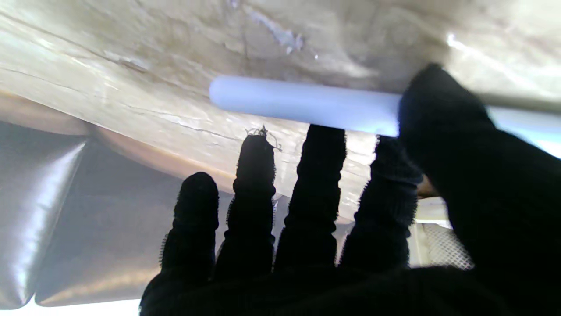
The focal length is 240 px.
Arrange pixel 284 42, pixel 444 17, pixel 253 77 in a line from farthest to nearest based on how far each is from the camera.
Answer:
1. pixel 253 77
2. pixel 284 42
3. pixel 444 17

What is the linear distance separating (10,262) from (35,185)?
8.6 centimetres

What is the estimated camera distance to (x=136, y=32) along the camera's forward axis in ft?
0.304

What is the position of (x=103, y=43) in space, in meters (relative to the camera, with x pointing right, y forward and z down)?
(-0.080, 0.107, -0.051)

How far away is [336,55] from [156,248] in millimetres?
411

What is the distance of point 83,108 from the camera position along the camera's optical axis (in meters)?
0.249

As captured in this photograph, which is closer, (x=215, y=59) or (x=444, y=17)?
(x=444, y=17)

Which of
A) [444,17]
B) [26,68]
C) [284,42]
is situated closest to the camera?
[444,17]

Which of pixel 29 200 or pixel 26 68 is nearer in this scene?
pixel 26 68

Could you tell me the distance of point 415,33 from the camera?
0.199 feet

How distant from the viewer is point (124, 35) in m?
0.097

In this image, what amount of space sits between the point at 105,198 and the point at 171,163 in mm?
103

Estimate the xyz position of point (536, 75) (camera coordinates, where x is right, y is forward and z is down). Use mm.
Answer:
(68, 63, -22)

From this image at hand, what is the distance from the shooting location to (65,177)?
30.3 centimetres

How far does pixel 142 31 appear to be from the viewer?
91 millimetres

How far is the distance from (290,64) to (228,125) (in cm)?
9.8

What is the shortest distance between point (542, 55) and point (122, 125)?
33.4 centimetres

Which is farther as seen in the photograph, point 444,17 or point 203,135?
point 203,135

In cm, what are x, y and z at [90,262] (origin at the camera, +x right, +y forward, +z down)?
(-25.1, 31.4, 13.9)

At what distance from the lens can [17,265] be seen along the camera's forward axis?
0.261 metres

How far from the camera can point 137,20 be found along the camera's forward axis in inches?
3.37

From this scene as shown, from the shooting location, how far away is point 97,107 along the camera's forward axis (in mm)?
229

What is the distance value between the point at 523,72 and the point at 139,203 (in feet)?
1.399
